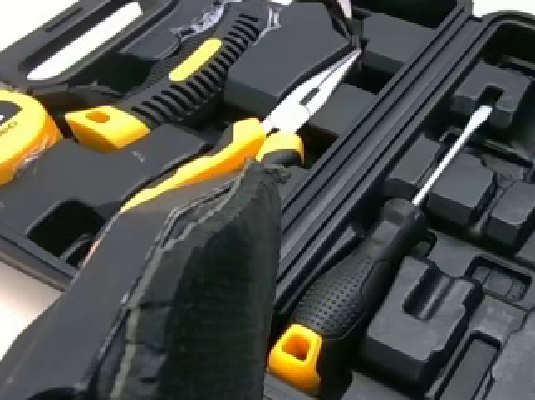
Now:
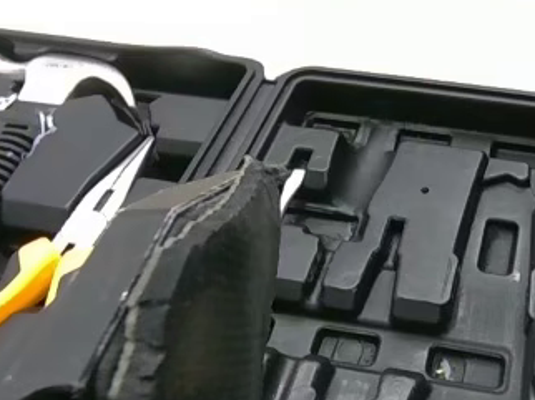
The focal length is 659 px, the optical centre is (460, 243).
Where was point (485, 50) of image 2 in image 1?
out of view
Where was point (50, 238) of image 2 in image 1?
[260, 119]
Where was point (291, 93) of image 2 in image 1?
[493, 34]
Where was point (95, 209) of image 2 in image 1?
[301, 103]
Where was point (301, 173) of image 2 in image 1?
[488, 110]
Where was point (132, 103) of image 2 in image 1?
[348, 16]
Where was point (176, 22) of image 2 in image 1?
out of view
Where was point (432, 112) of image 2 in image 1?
out of view
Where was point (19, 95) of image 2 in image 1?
out of view
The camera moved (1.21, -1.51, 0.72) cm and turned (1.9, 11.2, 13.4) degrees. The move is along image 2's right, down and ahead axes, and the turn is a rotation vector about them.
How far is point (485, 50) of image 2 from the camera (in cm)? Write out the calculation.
In image 1: out of view, so can't triangulate
Estimated depth ≈ 39.2 cm
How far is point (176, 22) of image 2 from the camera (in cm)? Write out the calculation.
In image 1: out of view, so can't triangulate
Estimated depth ≈ 41.1 cm
